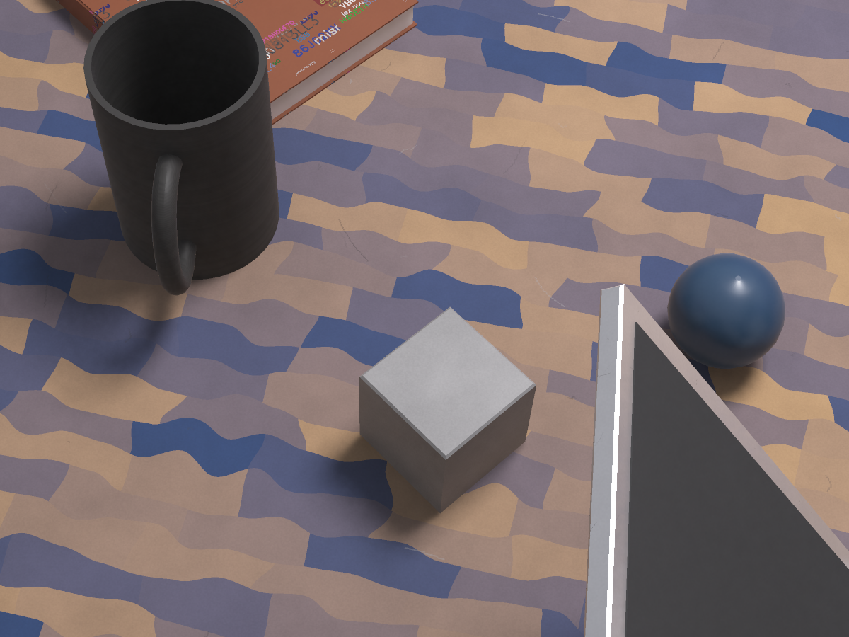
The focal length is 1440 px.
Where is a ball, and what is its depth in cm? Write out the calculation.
Position in the image: (726, 311)
Edge pixels: (668, 311), (784, 311)
Apparent size = 784 - 668 = 116 px
Actual size ≈ 4.9 cm
Distance = focal length · actual size / apparent size = 1440 · 4.9 / 116 = 60.8 cm
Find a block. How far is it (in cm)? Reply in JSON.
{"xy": [445, 408], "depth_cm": 56.6}
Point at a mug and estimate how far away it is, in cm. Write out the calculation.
Position in the image: (189, 160)
Edge pixels: (104, 161), (271, 121)
Apparent size = √((271 - 104)² + (161 - 121)²) = 172 px
Actual size ≈ 7.2 cm
Distance = focal length · actual size / apparent size = 1440 · 7.2 / 172 = 60.3 cm
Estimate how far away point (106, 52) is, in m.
0.603
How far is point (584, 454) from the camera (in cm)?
61.4
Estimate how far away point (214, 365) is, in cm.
63.2
